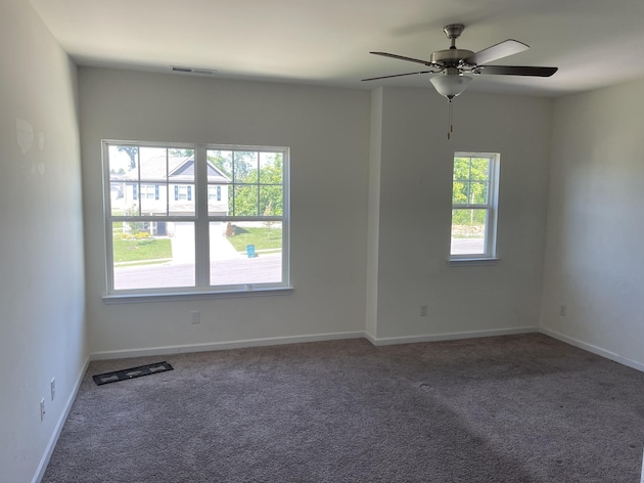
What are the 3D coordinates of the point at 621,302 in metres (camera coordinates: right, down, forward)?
(2.86, 0.58, 4.16)

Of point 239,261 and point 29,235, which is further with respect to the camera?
point 239,261

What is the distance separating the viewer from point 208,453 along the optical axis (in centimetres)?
262

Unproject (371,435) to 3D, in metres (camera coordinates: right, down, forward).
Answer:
(0.32, 1.26, 2.84)

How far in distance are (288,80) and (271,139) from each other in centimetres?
58

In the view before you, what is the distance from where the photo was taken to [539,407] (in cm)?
325

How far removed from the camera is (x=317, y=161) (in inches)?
176

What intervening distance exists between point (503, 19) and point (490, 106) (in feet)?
7.25

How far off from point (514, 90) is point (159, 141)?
3.56 meters

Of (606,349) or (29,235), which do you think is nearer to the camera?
(29,235)

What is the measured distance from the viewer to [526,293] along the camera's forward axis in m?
5.03

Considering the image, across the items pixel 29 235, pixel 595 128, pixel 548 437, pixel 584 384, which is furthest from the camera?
pixel 595 128

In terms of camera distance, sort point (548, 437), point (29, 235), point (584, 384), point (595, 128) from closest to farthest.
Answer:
point (29, 235), point (548, 437), point (584, 384), point (595, 128)

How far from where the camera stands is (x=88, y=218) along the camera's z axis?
391 cm

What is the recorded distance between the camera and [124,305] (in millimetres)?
4071

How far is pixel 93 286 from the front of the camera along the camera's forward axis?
398cm

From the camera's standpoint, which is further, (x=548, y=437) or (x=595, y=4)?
(x=548, y=437)

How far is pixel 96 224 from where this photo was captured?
155 inches

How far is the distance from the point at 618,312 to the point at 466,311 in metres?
1.41

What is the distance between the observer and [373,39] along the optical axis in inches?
116

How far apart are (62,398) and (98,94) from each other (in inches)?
98.6

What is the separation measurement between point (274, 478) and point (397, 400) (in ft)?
4.10

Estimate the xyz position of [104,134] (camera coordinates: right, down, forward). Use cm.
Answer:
(-193, -95, 388)
